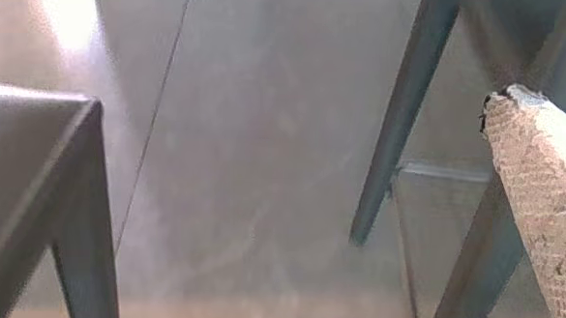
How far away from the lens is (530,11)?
0.641 m

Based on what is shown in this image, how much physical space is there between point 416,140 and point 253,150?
369 millimetres

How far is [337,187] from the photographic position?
4.224 feet

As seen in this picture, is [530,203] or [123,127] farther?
[123,127]

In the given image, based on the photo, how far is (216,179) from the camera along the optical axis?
4.108 feet

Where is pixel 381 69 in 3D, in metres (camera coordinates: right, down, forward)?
(0.244, -0.230, 1.631)

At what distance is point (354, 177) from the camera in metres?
1.317

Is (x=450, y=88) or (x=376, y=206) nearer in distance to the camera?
(x=376, y=206)

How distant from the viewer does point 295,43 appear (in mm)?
1677

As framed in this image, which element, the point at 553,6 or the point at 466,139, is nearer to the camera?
the point at 553,6

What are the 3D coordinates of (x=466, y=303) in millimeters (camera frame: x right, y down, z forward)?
(173, 137, 636)

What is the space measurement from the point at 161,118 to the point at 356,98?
18.41 inches

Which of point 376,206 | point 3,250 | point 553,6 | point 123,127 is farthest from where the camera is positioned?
point 123,127

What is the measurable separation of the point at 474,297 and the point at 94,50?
119.4 centimetres

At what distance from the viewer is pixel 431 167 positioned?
4.366 ft

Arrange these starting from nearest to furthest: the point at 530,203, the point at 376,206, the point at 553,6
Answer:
the point at 530,203 → the point at 553,6 → the point at 376,206

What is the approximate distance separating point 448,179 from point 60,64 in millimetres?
928

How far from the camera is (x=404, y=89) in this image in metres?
0.948

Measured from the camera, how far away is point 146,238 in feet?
3.654

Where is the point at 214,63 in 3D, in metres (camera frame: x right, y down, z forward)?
(-0.172, -0.242, 1.561)

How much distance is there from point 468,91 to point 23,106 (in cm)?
136.4

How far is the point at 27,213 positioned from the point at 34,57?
126.2 cm

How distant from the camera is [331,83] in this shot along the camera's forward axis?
5.108ft
